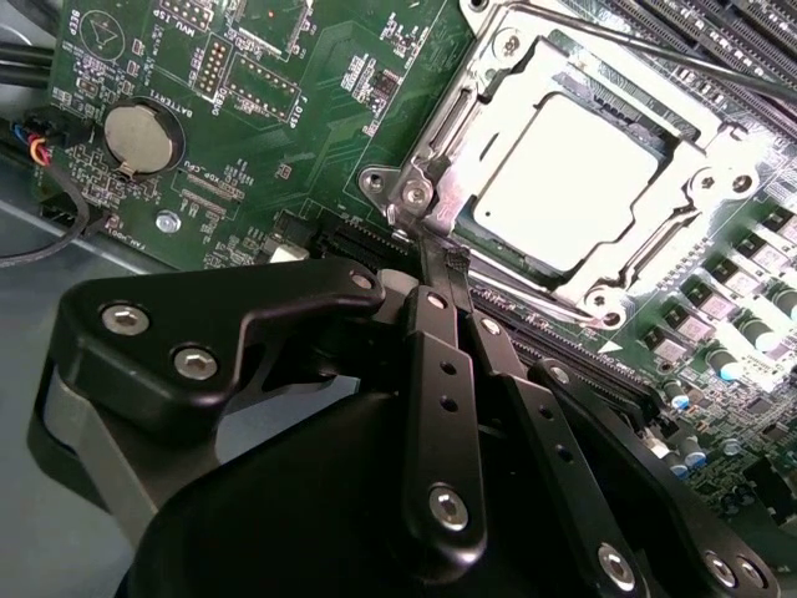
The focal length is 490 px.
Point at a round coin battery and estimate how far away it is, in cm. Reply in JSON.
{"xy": [143, 136], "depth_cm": 14.2}
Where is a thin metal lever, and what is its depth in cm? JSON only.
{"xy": [519, 287], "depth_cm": 16.6}
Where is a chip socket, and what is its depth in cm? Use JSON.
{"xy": [498, 56], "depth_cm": 12.7}
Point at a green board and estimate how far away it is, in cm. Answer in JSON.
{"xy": [300, 138], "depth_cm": 14.6}
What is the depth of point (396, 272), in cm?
13.4
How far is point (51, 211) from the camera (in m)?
0.15
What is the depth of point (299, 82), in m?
0.14
